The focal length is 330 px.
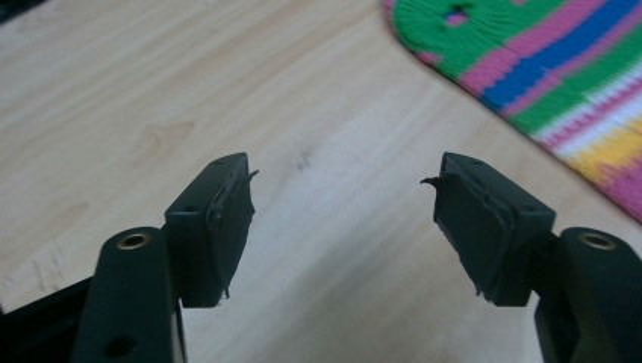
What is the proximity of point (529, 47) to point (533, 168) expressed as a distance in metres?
0.070

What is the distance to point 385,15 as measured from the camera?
7.83 inches

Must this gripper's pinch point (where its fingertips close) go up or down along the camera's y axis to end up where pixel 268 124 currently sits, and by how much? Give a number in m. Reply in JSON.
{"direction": "up", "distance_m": 0.036}

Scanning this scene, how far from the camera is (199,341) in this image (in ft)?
0.428

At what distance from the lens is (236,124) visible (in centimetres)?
17.5

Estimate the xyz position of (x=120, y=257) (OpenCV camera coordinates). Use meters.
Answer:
(-0.039, 0.015, 0.064)

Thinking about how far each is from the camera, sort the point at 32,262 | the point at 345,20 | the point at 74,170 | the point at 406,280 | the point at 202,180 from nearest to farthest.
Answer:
the point at 202,180 → the point at 406,280 → the point at 32,262 → the point at 74,170 → the point at 345,20

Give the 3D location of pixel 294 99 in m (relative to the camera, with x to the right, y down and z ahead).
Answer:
(-0.014, -0.045, 0.179)

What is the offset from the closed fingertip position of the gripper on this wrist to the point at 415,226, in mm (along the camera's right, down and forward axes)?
(31, 13, 29)

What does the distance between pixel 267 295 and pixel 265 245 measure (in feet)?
0.069

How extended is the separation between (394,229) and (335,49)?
11.2 centimetres

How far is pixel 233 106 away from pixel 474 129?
125mm

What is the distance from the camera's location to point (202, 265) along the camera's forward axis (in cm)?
7.5

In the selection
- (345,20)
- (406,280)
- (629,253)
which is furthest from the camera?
(345,20)

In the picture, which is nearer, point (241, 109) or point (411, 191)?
point (411, 191)

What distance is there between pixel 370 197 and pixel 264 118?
7.1 cm

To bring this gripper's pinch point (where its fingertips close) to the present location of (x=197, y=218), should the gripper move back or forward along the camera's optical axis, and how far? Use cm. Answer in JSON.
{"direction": "back", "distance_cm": 4.1}

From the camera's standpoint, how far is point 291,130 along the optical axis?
17.0cm

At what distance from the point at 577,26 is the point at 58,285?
28.8cm

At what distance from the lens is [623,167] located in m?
0.138

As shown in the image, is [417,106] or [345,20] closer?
[417,106]

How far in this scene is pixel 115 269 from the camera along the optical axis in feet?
0.202

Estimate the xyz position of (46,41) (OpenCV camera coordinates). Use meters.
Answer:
(-0.185, -0.095, 0.221)

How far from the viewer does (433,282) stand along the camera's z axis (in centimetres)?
13.1

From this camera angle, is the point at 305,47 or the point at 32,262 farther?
the point at 305,47

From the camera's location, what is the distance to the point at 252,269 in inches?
5.54

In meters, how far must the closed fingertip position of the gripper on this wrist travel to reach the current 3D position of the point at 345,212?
0.036
